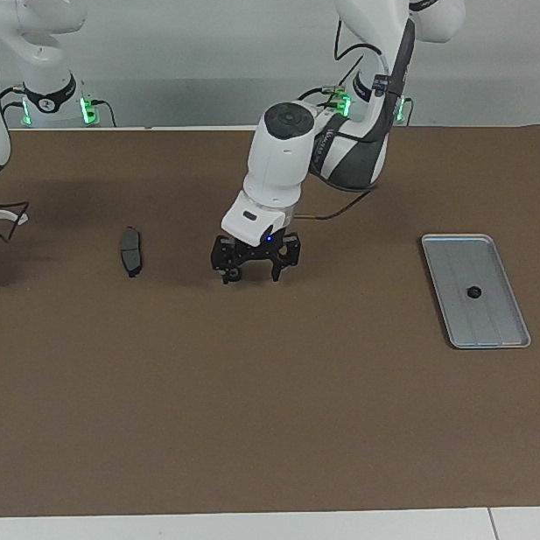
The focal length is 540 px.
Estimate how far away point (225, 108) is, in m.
2.032
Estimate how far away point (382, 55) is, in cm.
76.8
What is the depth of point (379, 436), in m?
0.848
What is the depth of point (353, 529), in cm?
77.2
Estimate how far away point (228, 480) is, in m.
0.805
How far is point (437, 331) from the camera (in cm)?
95.1
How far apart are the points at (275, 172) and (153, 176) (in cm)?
46.8
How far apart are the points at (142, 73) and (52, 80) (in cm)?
67.8
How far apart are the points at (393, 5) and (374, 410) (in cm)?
61.8
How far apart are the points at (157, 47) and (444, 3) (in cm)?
98.6
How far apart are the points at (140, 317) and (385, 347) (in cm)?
43.4
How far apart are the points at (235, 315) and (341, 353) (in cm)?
19.5
